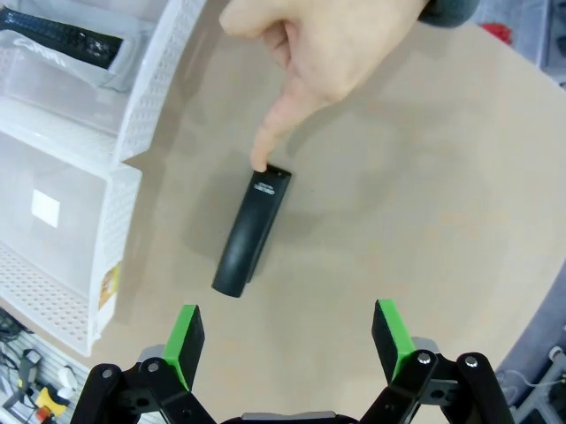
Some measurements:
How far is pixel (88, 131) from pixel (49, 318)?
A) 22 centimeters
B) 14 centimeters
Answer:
A
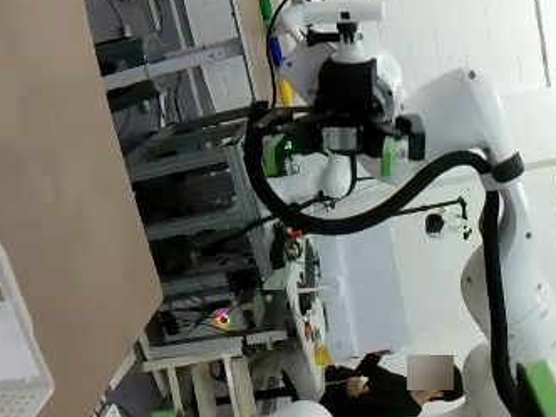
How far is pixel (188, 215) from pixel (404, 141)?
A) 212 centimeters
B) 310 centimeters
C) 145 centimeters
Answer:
A
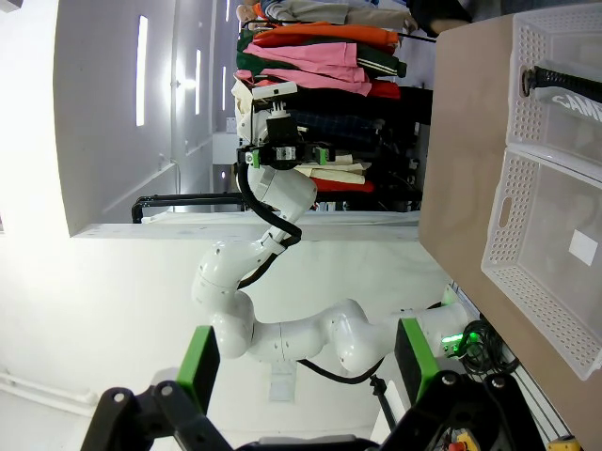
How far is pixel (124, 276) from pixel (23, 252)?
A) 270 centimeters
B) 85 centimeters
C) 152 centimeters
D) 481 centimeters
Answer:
B
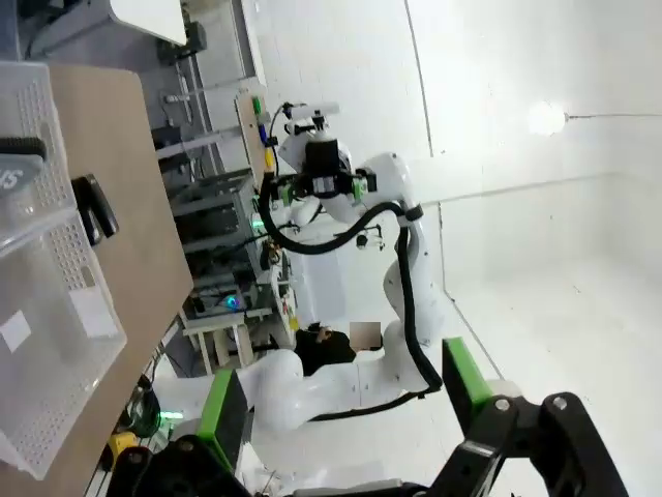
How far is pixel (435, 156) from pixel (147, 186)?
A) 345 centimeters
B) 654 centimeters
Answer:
A
